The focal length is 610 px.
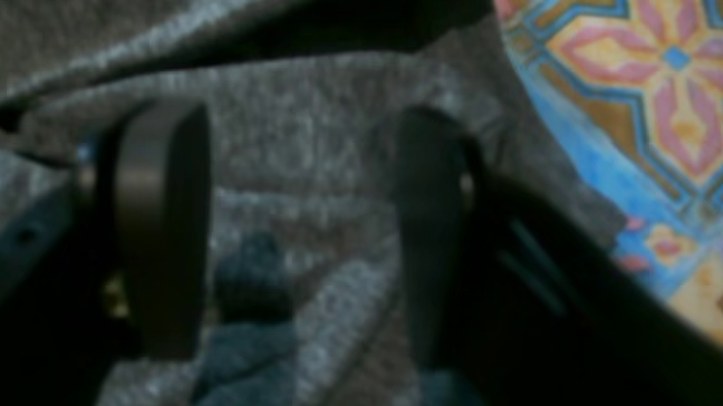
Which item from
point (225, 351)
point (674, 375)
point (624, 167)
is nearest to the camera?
point (674, 375)

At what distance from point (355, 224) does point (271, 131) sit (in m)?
0.034

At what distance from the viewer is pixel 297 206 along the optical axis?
15.8cm

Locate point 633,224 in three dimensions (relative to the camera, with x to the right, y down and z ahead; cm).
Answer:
(8.2, 0.6, 19.7)

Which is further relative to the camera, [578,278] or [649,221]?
[649,221]

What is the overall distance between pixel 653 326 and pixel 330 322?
3.72 inches

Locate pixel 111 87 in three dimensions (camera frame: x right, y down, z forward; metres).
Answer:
(-0.068, -0.031, 0.159)

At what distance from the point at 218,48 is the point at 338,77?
3.6cm

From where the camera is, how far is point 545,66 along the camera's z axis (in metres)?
0.213

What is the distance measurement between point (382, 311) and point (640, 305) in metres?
0.088

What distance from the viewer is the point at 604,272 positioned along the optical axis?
78mm

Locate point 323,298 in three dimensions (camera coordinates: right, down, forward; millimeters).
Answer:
(-10, 24, 157)

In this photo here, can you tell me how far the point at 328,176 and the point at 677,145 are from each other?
0.121 metres

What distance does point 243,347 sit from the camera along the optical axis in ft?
0.497

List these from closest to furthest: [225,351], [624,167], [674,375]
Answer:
1. [674,375]
2. [225,351]
3. [624,167]

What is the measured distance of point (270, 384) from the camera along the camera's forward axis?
0.148 metres

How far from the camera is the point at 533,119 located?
195 millimetres

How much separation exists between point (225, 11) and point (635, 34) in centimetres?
14.6

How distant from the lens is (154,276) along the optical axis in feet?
0.281

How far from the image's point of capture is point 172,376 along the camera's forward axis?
0.483ft

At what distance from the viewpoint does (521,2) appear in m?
0.222

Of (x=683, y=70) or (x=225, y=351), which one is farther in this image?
(x=683, y=70)

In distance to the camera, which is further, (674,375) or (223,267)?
(223,267)
